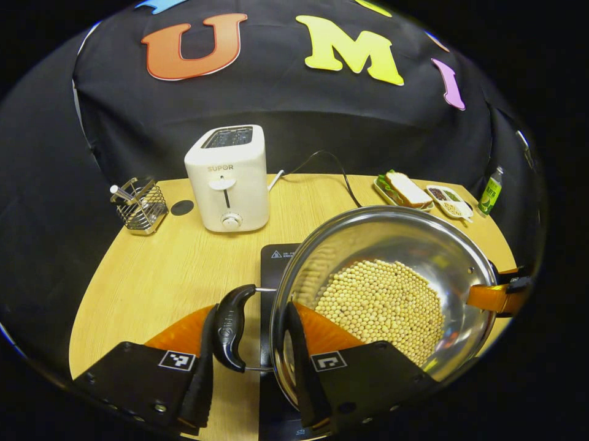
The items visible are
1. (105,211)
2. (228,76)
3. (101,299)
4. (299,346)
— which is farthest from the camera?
(105,211)

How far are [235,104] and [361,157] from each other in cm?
40.9

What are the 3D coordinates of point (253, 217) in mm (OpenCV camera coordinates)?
(-63, -5, 301)

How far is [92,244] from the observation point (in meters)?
0.352

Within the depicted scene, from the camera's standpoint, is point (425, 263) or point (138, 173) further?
point (138, 173)

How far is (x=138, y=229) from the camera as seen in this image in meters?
0.263

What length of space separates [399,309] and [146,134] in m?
0.673

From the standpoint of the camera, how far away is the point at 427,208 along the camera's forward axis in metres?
0.404

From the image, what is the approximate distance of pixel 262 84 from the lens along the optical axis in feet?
1.253

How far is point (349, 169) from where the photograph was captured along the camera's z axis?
1.961 ft

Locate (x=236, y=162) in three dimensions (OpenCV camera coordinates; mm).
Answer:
(-70, -83, 227)

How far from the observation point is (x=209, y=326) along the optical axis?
3.89 inches

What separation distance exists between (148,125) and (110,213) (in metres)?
0.344

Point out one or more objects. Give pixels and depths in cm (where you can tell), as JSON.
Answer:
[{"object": "white toaster", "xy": [227, 180], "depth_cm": 23.9}, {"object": "wire rack", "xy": [138, 199]}, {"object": "black induction cooktop", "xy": [277, 256], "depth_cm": 23.3}, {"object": "steel pot", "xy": [396, 244], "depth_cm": 22.9}]

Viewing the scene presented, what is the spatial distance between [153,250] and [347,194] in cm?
42.5

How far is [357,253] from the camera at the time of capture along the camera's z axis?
22.7 cm

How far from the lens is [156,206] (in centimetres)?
30.1

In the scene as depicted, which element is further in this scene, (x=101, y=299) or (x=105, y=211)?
(x=105, y=211)
